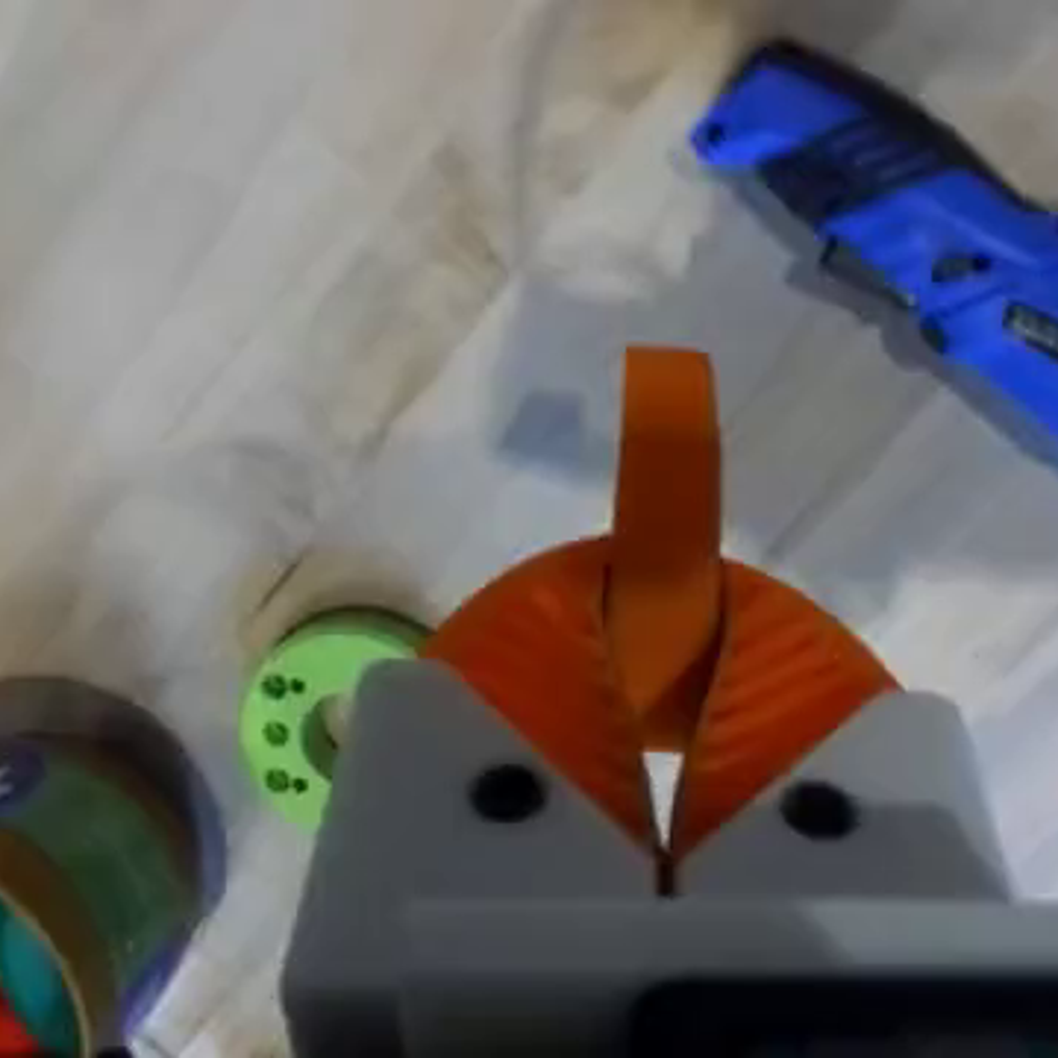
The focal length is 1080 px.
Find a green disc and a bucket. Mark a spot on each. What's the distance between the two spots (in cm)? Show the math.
Green disc: at (295, 703), depth ~ 40.0 cm
Bucket: at (33, 809), depth ~ 37.2 cm
Offset in the image plane ~ 8.8 cm
Depth offset = 40.0 - 37.2 = 2.8 cm
Straight-line distance = sqrt(offset in the image plane**2 + depth offset**2) = sqrt(8.8**2 + 2.8**2) = 9.2 cm
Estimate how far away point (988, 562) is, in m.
0.381
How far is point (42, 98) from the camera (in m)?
0.374
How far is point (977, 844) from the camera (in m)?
0.117
